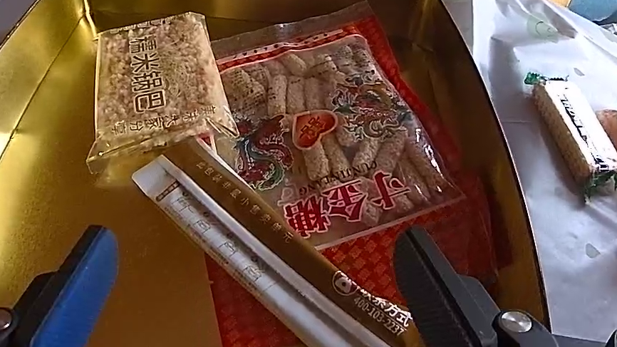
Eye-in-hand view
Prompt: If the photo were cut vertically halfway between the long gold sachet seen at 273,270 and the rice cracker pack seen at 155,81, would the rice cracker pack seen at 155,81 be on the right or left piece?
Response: left

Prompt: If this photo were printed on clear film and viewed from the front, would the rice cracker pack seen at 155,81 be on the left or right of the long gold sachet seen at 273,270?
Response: left

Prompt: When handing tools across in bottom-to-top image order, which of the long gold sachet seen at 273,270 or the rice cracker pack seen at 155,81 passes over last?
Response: the rice cracker pack

